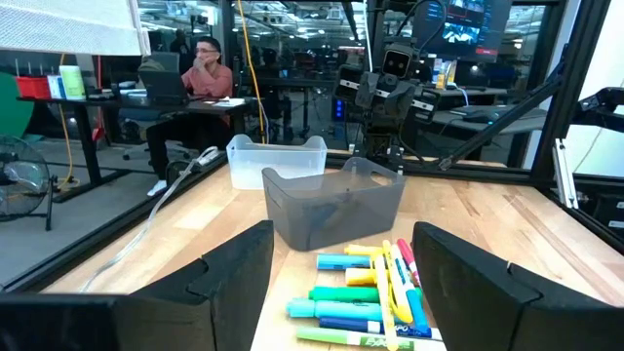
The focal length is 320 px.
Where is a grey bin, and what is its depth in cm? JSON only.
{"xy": [330, 209], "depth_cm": 41.6}
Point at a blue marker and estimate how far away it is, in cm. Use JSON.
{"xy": [336, 262], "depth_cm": 38.8}
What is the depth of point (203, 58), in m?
2.36
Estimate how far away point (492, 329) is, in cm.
6.6
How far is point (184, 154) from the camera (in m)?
3.36
